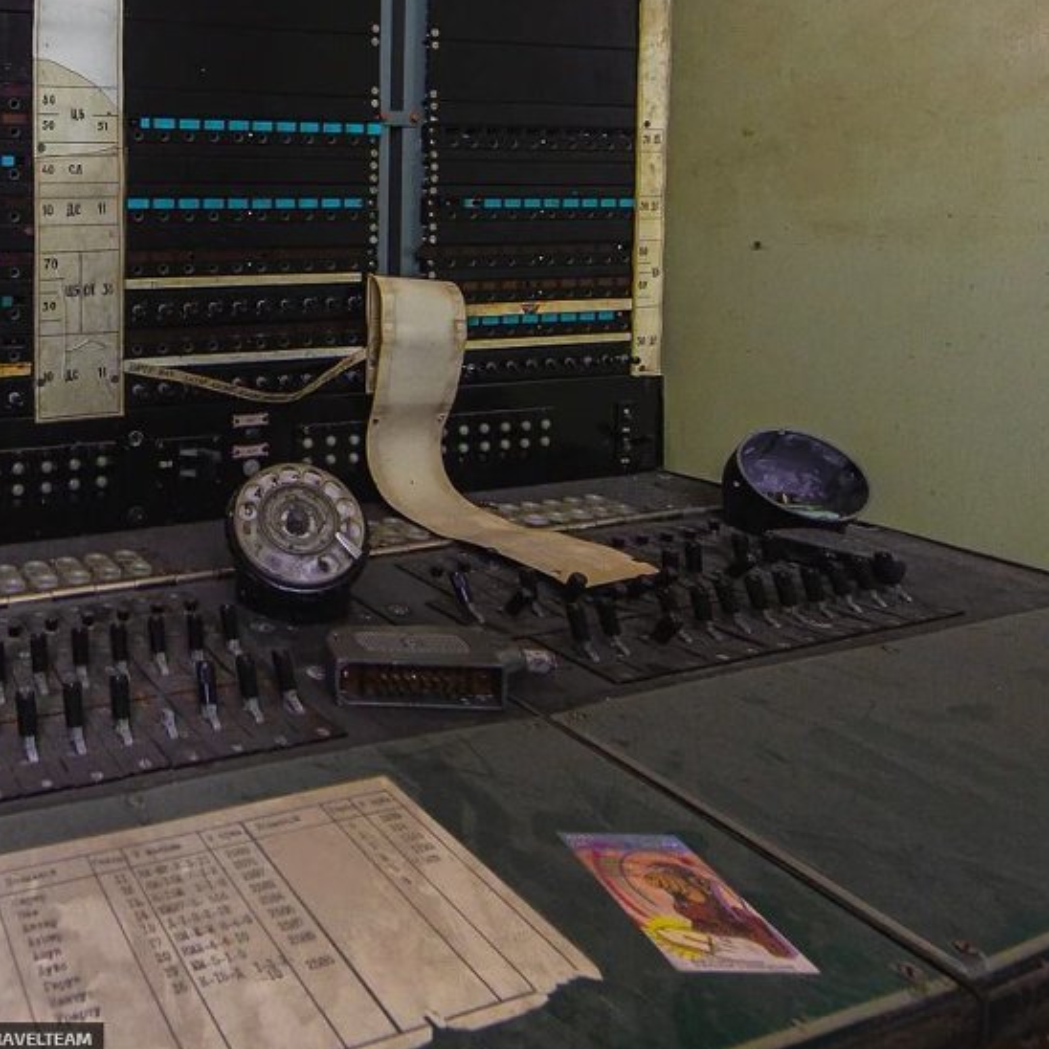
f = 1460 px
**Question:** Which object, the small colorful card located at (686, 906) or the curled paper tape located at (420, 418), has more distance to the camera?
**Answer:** the curled paper tape

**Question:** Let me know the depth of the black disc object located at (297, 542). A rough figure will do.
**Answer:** about 0.77 m

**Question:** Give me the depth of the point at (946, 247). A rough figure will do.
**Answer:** about 1.13 m

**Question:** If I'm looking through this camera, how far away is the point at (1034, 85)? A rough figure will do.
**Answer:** about 1.06 m

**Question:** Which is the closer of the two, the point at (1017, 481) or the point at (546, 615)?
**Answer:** the point at (546, 615)

